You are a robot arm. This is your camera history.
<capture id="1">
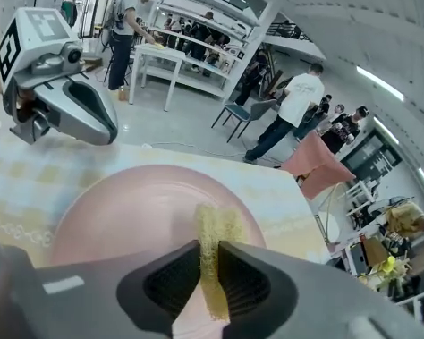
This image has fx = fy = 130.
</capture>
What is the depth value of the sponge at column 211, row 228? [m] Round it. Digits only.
0.1
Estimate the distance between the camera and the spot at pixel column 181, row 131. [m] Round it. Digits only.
1.7
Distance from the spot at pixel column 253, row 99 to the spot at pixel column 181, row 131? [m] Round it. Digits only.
3.4
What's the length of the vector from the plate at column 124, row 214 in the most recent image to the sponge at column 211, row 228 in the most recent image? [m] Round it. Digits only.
0.1
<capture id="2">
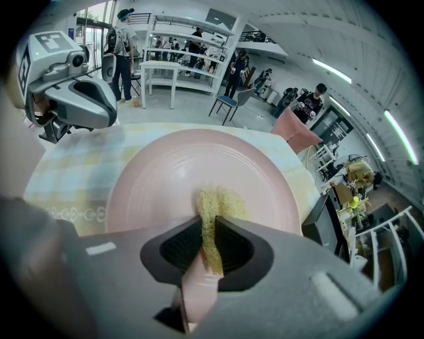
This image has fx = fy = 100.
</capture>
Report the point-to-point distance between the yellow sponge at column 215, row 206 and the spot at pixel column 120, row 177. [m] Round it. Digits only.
0.1
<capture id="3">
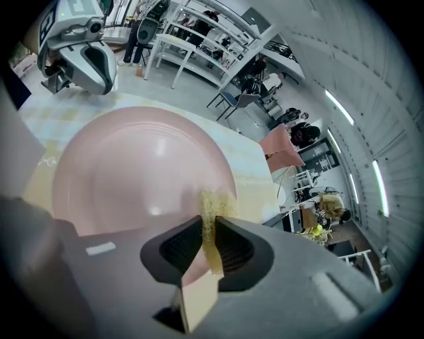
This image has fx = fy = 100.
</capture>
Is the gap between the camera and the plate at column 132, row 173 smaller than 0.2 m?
Yes
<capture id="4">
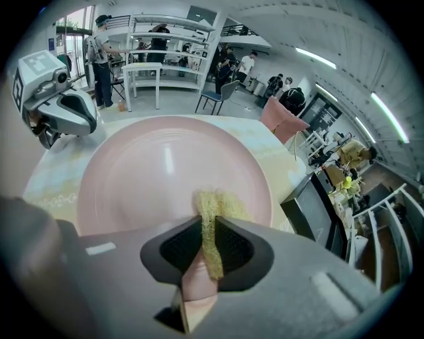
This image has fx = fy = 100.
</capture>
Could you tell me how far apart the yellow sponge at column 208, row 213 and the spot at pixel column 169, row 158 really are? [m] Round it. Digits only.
0.1
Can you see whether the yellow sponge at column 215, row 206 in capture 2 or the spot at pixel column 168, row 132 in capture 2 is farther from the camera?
spot at pixel column 168, row 132 in capture 2
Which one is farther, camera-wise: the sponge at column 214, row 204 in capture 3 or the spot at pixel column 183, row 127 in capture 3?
spot at pixel column 183, row 127 in capture 3
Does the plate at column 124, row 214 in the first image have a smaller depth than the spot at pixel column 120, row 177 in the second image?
No
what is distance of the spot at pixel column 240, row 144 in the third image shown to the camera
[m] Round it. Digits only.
0.3
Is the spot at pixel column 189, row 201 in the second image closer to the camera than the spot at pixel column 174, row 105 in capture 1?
Yes
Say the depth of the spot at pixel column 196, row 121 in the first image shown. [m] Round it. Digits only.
2.0
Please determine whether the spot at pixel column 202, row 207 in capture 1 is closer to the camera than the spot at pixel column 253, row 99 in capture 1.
Yes
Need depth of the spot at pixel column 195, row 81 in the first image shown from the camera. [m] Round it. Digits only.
2.7
